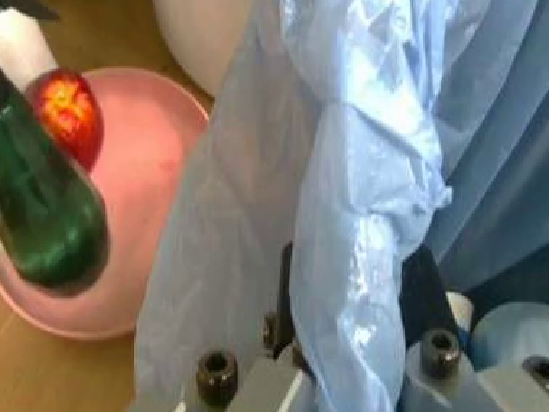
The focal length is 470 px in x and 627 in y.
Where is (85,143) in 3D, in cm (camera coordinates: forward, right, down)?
(43.1, -16.6, -4.1)

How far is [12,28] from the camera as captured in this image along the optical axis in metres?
0.42

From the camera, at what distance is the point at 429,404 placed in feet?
0.29

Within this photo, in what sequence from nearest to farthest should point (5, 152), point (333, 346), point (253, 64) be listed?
point (333, 346)
point (253, 64)
point (5, 152)

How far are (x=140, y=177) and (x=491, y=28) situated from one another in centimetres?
38.2

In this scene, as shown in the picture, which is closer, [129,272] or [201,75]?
[129,272]

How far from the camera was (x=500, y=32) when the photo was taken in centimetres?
15.4

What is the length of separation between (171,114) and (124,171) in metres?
0.06

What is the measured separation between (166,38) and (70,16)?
12.4cm

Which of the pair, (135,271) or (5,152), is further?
(135,271)

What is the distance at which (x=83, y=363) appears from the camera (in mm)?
411

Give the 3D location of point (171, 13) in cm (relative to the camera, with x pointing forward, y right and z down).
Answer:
(48.2, -10.2, -14.3)

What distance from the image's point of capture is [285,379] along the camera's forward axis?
85 mm

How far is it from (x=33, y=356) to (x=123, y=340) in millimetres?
74

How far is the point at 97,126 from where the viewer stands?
44.5 centimetres

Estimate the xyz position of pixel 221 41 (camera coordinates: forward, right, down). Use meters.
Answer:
(0.456, -0.049, -0.117)

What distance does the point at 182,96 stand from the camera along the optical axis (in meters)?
0.49

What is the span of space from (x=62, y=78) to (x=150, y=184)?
4.09 inches

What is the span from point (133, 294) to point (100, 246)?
42 mm

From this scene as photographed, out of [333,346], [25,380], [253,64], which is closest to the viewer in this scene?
[333,346]

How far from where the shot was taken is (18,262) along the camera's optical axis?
390 mm

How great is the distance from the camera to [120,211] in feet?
1.52

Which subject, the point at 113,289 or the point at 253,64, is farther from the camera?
the point at 113,289
